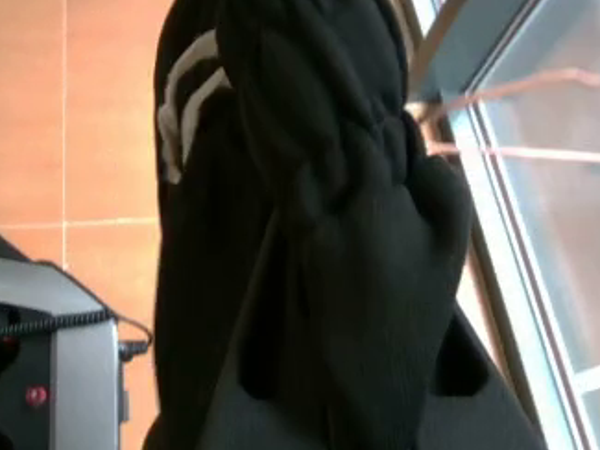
What's the camera's distance to pixel (571, 397)?
approximately 4.6 ft
Camera distance of pixel (76, 249)?
approximately 4.1 ft
How far away does pixel (106, 177) sit from the point where this was shot?
approximately 4.4 ft
